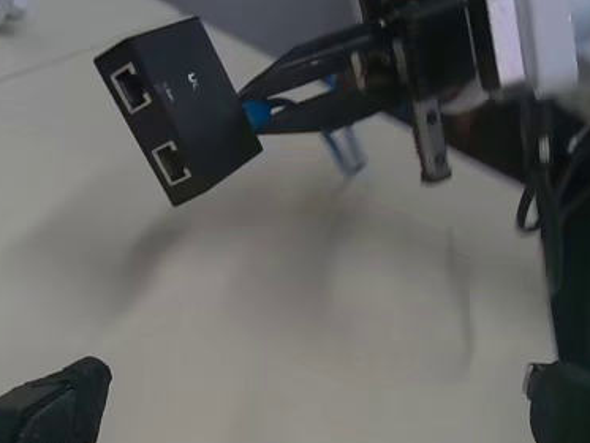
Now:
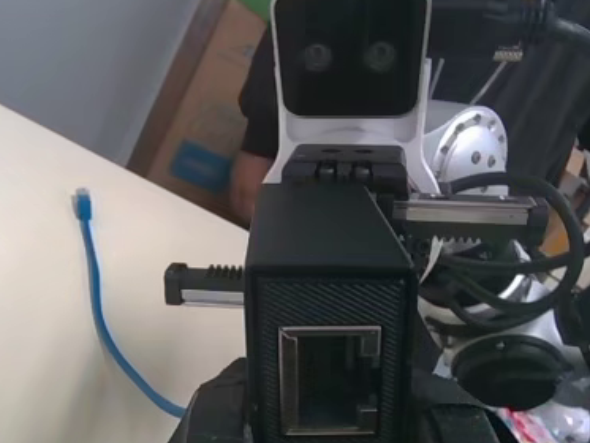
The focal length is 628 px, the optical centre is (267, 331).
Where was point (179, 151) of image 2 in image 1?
hidden
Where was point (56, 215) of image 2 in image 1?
hidden
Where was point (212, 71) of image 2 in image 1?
out of view
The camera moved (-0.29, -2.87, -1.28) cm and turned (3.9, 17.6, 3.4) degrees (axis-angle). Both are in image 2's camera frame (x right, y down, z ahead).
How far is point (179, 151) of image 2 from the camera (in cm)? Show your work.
Same point in image 1: hidden, so can't triangulate
Depth by eye ≈ 106.6 cm
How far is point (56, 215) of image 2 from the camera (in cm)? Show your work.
Same point in image 1: hidden, so can't triangulate
Depth by eye ≈ 45.7 cm
